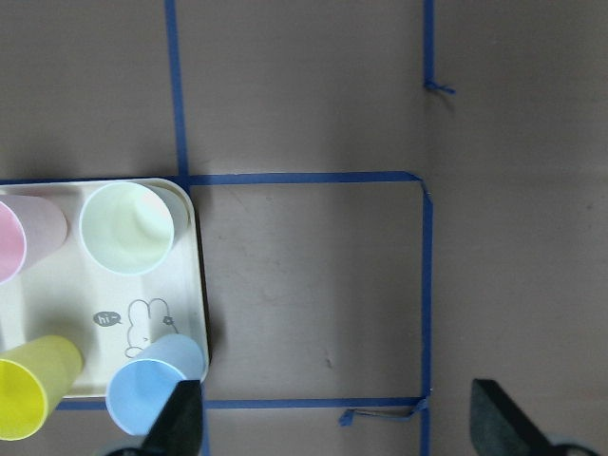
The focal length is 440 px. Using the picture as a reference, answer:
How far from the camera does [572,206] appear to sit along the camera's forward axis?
0.43 metres

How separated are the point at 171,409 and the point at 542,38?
448mm

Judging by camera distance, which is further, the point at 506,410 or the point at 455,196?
the point at 455,196

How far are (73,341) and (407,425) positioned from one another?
0.36 meters

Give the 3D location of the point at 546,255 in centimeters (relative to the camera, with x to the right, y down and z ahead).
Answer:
(24.1, 2.5, 44.2)

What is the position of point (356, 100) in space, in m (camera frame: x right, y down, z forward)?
(0.048, -0.124, 0.420)

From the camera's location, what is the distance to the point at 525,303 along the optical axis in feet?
1.48

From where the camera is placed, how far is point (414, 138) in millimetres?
425

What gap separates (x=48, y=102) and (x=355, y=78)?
0.968 ft

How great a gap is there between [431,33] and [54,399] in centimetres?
48.0

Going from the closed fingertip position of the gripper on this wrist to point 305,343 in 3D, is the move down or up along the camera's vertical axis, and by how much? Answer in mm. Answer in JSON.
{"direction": "down", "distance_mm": 61}

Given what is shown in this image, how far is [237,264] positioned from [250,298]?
1.51 inches

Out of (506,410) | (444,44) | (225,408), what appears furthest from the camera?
(225,408)

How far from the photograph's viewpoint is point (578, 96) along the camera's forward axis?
417 millimetres

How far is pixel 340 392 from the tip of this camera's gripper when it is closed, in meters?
0.33

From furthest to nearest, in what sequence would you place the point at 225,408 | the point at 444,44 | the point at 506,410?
the point at 225,408, the point at 444,44, the point at 506,410

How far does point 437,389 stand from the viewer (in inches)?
18.38

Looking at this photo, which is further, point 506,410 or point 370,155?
point 370,155

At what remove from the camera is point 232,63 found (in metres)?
0.42

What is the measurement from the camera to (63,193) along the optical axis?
436 mm

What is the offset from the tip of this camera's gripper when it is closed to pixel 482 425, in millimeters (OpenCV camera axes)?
(42, 3, -24)

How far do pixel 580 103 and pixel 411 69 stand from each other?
0.542ft

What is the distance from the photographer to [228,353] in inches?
18.25

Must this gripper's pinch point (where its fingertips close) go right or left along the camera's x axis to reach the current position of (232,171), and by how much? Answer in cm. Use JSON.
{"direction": "left", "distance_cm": 8.5}

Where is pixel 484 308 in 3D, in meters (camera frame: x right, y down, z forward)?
(0.183, 0.080, 0.452)

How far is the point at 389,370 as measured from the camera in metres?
0.46

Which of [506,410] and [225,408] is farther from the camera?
[225,408]
